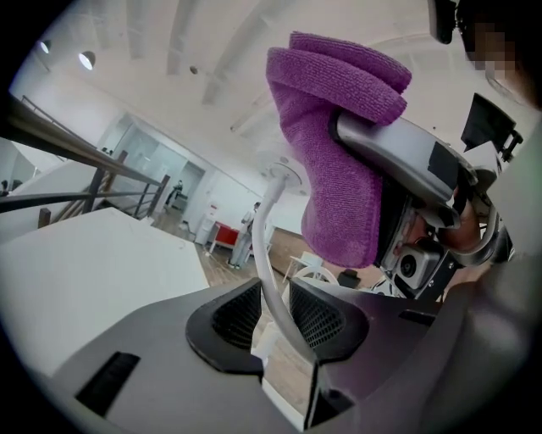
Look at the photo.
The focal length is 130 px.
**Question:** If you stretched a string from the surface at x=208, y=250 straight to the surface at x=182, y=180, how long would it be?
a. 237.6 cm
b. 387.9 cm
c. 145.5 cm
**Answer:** b. 387.9 cm

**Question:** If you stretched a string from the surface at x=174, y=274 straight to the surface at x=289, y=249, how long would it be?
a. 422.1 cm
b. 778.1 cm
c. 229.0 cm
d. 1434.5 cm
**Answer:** a. 422.1 cm

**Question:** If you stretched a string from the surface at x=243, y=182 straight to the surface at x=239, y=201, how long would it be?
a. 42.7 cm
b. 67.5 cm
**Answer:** b. 67.5 cm

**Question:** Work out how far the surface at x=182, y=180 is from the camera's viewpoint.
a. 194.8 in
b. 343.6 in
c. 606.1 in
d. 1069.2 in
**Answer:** a. 194.8 in

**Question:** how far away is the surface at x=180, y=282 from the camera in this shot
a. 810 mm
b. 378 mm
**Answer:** b. 378 mm

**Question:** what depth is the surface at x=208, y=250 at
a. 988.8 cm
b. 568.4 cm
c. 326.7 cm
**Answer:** c. 326.7 cm

